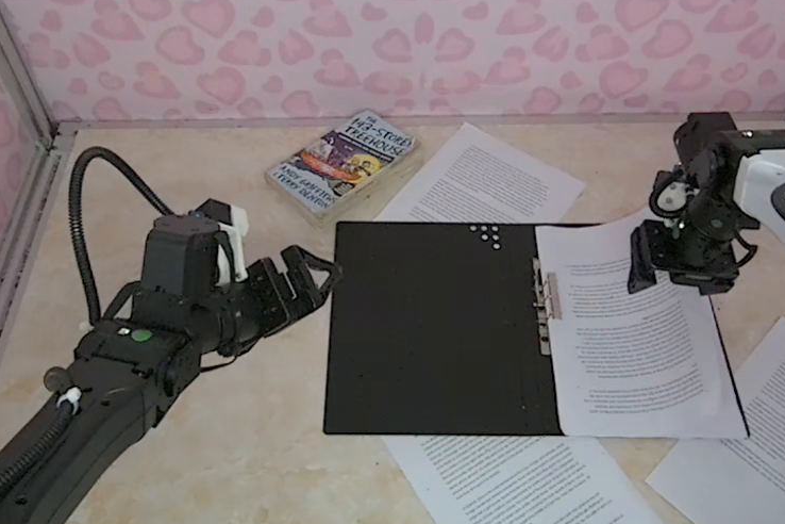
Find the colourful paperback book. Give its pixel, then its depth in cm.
(347, 158), 115.9 cm
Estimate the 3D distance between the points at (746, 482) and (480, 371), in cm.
31.4
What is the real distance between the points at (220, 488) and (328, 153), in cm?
48.7
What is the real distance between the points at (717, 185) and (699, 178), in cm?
1.8
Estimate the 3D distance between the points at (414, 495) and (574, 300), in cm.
32.3
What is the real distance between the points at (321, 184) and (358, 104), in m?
0.179
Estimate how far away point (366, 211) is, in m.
1.121
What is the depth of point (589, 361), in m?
0.971
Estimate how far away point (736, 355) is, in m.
0.975
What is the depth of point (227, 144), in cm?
121.4
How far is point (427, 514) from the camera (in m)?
0.859
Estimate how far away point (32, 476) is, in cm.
48.5
